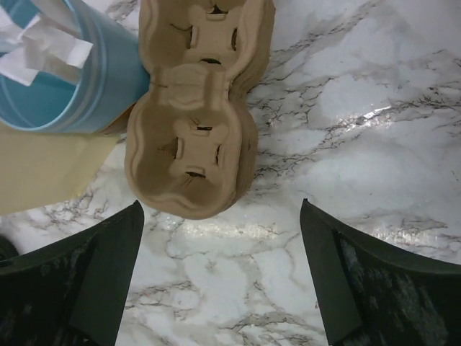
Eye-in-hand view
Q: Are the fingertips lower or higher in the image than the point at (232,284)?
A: Higher
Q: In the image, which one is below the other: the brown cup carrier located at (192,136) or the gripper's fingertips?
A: The gripper's fingertips
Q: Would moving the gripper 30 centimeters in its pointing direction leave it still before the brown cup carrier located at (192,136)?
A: No
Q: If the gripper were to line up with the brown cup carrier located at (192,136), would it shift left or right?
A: Left
